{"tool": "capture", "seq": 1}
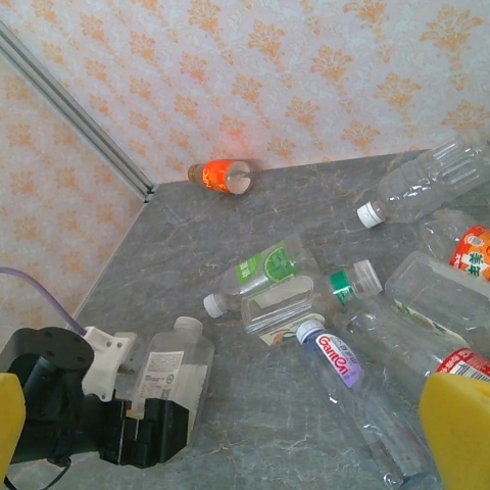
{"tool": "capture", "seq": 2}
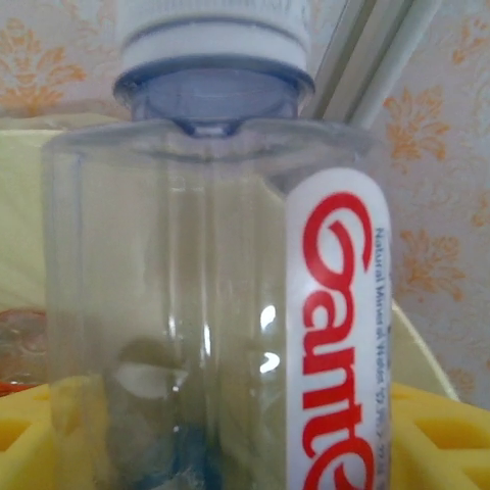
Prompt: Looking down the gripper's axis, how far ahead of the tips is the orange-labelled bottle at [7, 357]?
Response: approx. 3.7 inches

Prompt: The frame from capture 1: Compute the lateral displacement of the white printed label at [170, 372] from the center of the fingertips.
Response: left: 2.4 inches

